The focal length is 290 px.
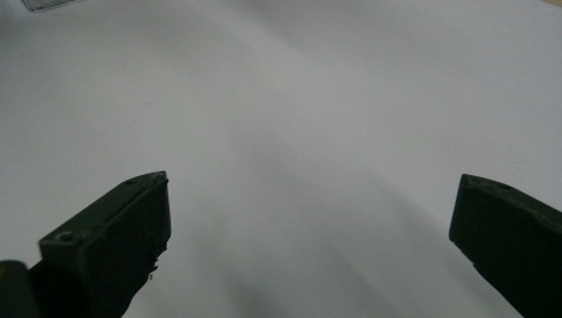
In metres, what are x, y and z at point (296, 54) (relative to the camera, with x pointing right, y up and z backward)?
(0.012, 0.080, -0.221)

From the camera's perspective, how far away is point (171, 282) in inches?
4.83

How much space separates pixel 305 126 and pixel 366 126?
3.7 cm

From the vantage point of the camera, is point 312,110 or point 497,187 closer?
point 497,187

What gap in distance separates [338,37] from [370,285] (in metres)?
0.19

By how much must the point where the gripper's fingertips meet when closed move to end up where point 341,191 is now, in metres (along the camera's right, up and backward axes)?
(0.023, -0.010, -0.037)

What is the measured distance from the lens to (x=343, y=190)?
0.15 metres

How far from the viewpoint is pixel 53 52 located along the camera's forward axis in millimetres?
223

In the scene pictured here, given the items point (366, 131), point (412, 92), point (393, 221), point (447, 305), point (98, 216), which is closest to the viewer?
point (98, 216)

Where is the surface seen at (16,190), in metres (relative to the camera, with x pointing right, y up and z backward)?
(-0.138, -0.016, -0.149)

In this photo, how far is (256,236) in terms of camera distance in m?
0.14

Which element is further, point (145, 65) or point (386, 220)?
point (145, 65)

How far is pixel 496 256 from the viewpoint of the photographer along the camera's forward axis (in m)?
0.07

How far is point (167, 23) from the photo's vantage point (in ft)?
0.82

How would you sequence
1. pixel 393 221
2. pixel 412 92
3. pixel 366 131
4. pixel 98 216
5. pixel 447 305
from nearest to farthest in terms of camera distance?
pixel 98 216
pixel 447 305
pixel 393 221
pixel 366 131
pixel 412 92

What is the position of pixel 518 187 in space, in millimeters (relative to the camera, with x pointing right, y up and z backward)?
(126, -15, -151)

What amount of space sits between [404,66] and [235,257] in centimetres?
18.0

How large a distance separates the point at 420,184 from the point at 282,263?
0.08 m

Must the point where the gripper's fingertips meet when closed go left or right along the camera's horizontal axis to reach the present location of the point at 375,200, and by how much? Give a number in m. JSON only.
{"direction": "right", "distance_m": 0.039}

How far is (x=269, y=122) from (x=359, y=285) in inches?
4.06

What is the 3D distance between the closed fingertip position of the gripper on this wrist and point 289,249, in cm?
4.0

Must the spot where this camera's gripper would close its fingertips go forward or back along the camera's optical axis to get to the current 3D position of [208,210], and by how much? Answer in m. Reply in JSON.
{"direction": "forward", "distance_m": 0.031}

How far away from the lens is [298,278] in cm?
12.4

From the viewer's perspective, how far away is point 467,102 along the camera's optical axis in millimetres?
191

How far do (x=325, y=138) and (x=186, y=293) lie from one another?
108mm

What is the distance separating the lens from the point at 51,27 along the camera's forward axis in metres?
0.24

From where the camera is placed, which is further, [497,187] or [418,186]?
[418,186]
